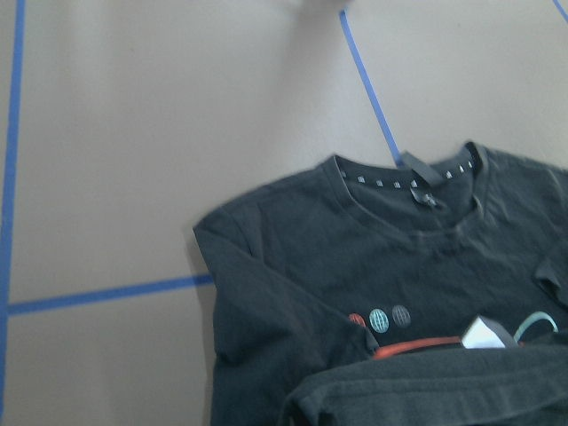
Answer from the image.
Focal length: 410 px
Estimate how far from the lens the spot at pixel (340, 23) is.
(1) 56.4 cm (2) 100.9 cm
1
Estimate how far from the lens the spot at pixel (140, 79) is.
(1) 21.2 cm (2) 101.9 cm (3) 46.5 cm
3
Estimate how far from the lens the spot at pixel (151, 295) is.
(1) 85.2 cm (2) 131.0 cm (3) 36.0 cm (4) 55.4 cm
3
